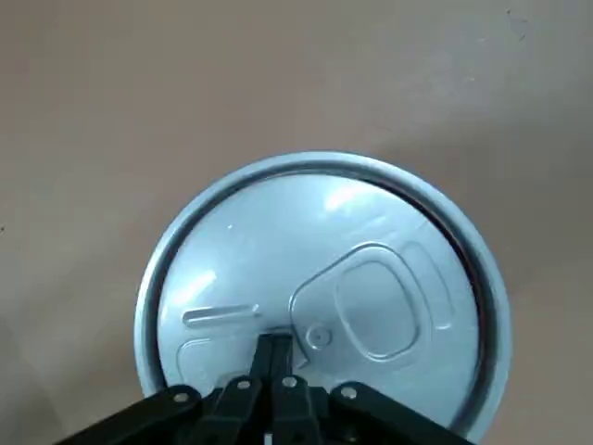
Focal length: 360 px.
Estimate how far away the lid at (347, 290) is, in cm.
15.7
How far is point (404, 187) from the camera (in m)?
0.16
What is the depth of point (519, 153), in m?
0.34
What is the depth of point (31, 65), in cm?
37.0
